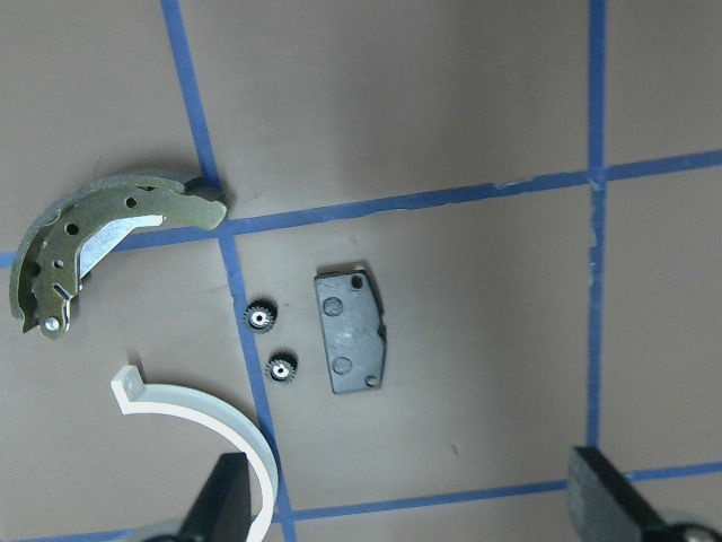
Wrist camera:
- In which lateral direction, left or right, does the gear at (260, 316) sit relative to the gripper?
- Left
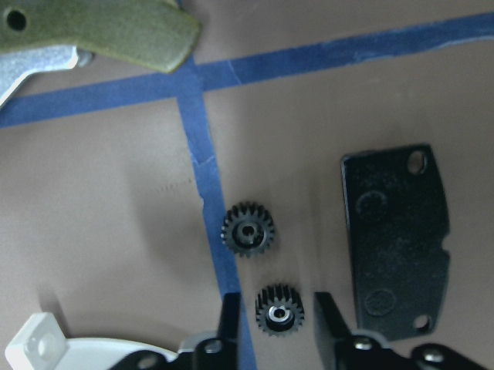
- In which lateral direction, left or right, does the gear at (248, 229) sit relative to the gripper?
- Left
